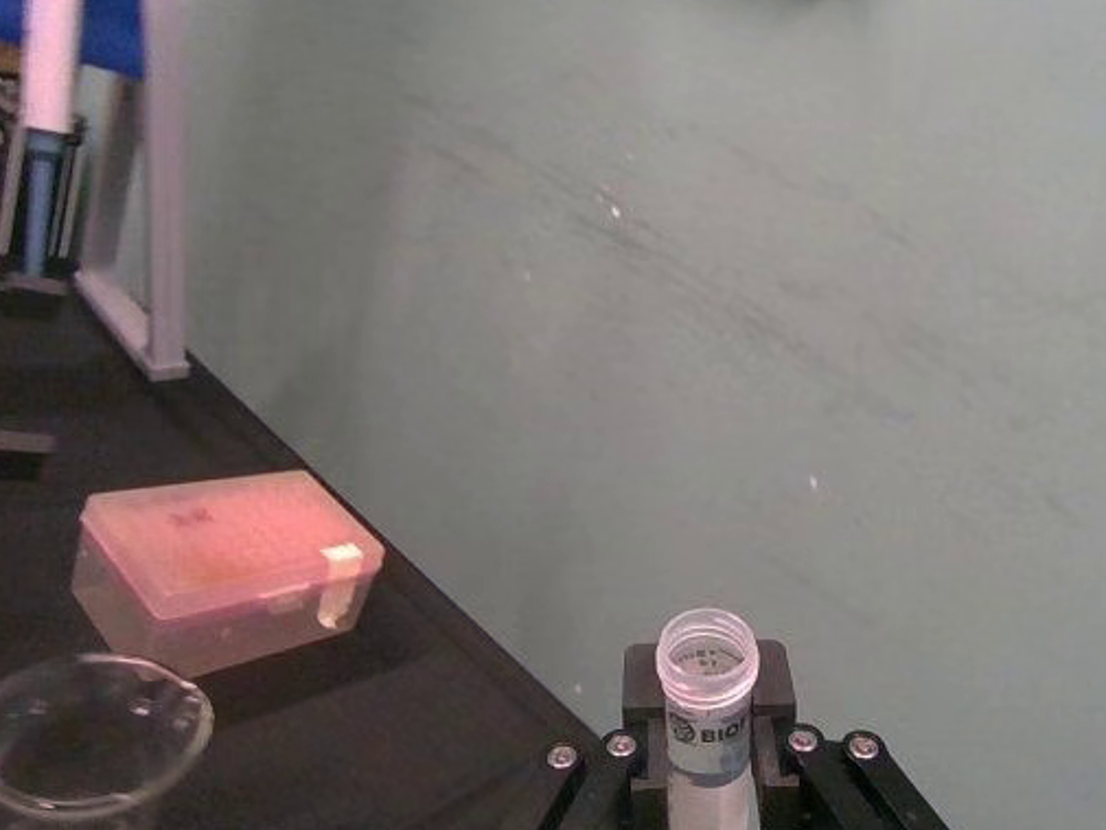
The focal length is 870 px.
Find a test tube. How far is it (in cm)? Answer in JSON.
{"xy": [706, 655], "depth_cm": 14.7}
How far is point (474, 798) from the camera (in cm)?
40.0
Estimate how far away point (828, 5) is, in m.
0.736
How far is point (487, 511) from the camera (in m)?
0.973
